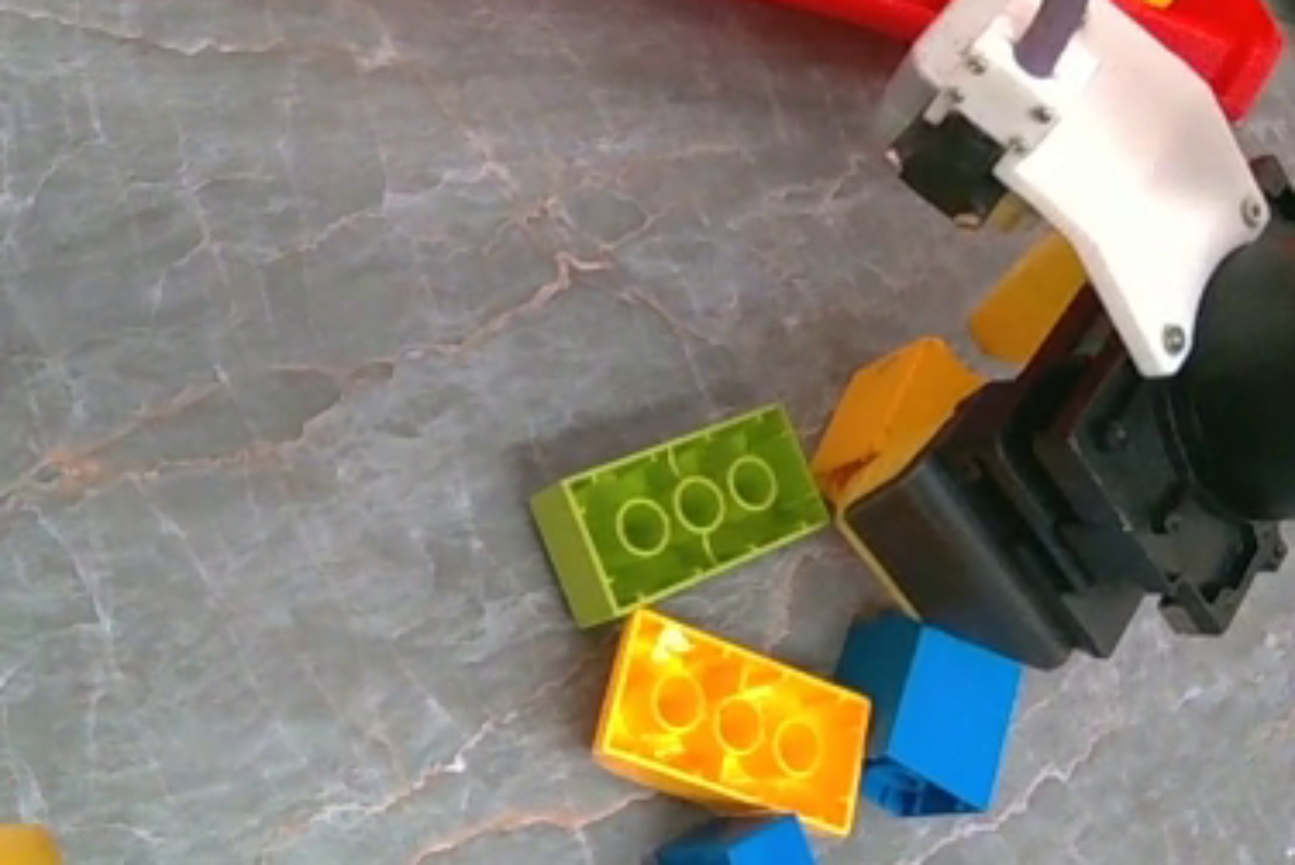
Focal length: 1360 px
Starting at the blue block at (x=941, y=690) in the picture, which horizontal direction leads toward the green brick at (x=649, y=522), left or right? Answer: Left.
If my eyes are on the green brick at (x=649, y=522) and I'm where the camera is, should I glance left or right to spot the blue block at (x=941, y=690)? Answer: Right.
